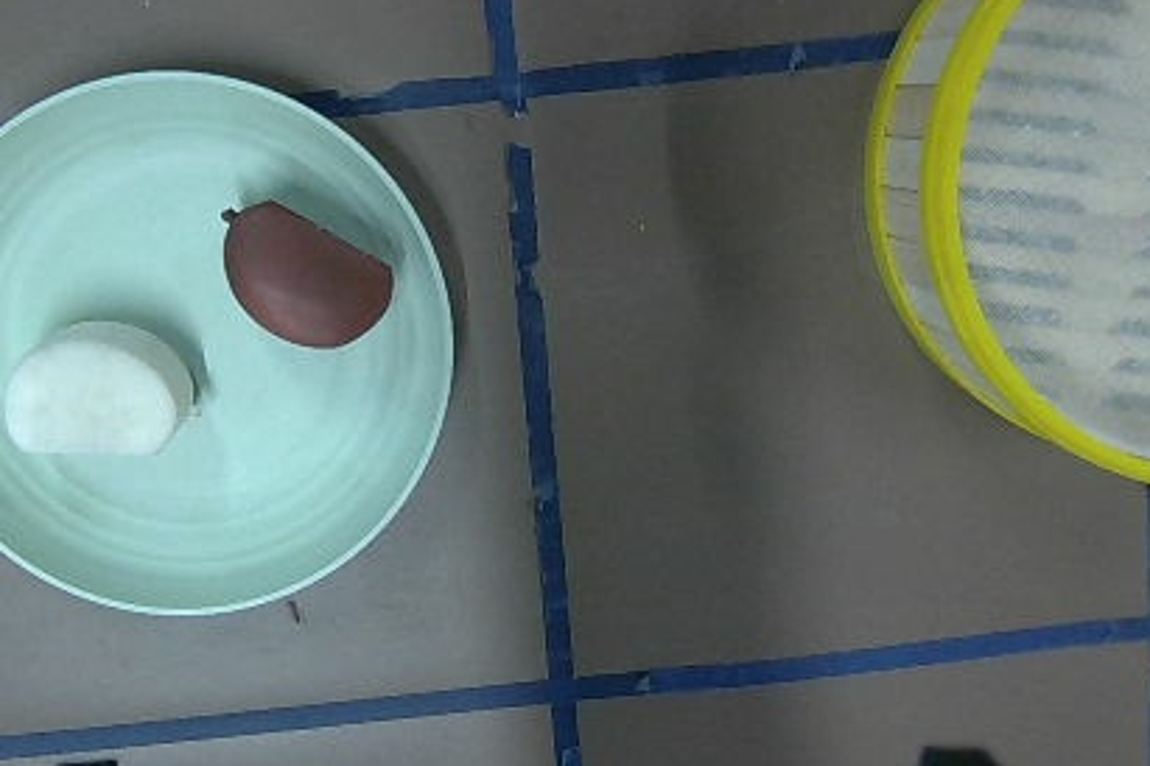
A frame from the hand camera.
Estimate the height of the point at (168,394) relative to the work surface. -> 3.9 centimeters
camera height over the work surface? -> 49.0 centimeters
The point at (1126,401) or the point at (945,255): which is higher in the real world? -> the point at (945,255)
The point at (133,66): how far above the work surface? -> 0.0 centimeters
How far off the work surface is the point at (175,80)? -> 2.6 centimeters
